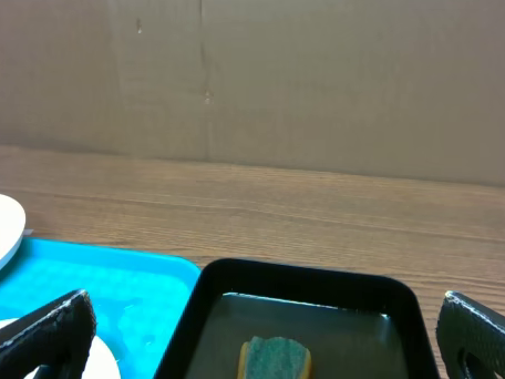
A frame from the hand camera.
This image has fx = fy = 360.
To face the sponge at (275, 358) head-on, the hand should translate 8 mm to the right and 152 mm down.
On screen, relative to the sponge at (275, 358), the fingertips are higher.
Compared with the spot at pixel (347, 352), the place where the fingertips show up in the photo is higher.
